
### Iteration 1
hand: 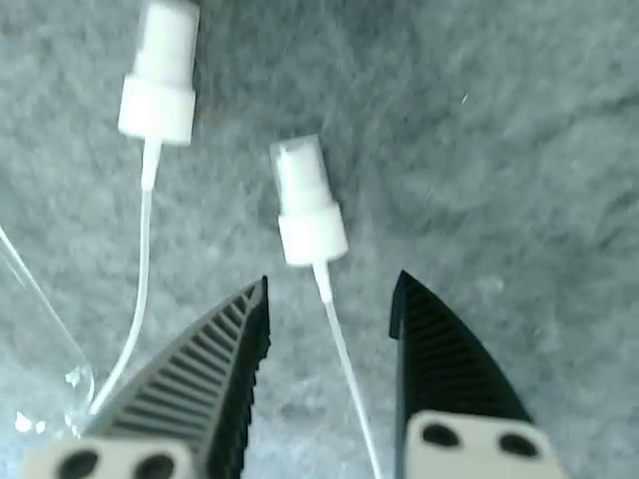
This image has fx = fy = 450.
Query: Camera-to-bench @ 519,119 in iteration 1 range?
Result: 16.0 cm.

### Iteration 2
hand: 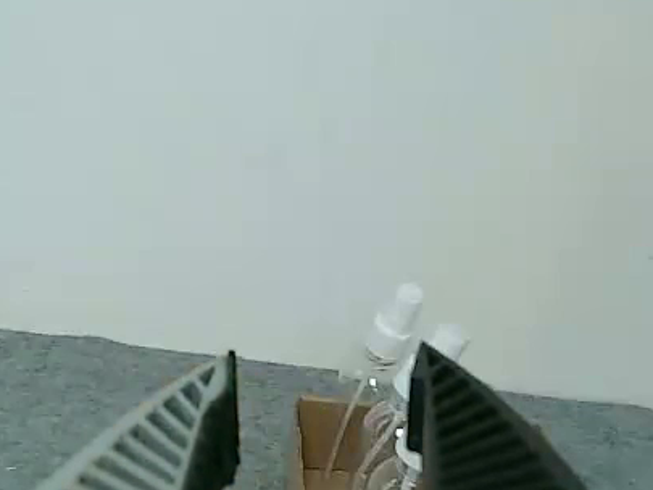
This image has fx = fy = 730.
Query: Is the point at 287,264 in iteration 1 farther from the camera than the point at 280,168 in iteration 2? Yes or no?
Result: No.
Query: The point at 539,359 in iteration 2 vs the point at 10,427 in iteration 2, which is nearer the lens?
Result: The point at 10,427 in iteration 2.
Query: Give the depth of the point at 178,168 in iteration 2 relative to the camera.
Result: 51.9 cm.
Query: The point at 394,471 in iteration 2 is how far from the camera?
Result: 32.8 cm.
